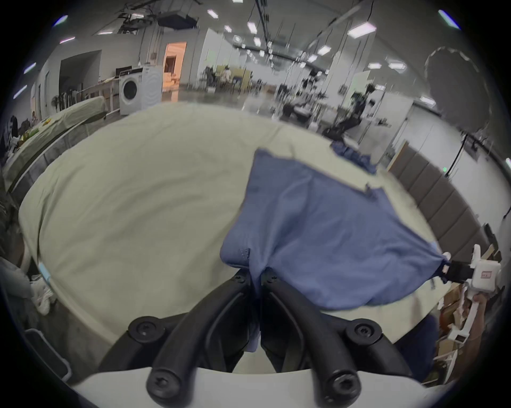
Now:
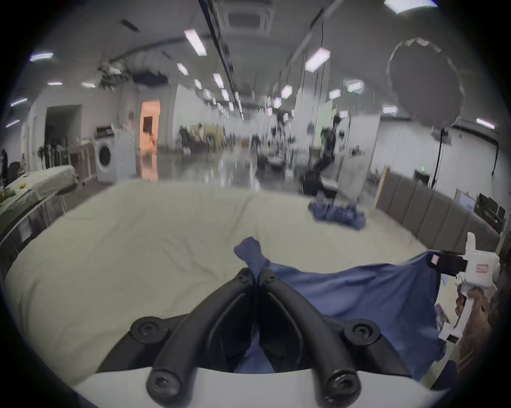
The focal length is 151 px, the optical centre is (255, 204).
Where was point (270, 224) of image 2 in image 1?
[299, 145]
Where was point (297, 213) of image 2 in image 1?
[320, 145]
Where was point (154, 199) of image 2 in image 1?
[198, 114]
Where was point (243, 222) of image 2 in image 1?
[278, 138]
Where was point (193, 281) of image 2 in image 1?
[246, 156]
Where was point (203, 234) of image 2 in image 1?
[248, 136]
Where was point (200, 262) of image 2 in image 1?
[249, 149]
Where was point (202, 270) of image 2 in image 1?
[251, 152]
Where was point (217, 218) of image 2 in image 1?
[257, 131]
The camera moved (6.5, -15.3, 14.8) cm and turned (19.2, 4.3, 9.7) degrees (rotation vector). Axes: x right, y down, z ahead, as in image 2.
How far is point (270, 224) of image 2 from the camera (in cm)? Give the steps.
Same point in image 1: (299, 145)
Lens distortion: too large to triangulate
Depth ≈ 58.4 cm
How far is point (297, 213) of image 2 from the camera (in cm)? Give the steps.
Same point in image 1: (320, 145)
Lens distortion: too large to triangulate
Depth ≈ 73.5 cm
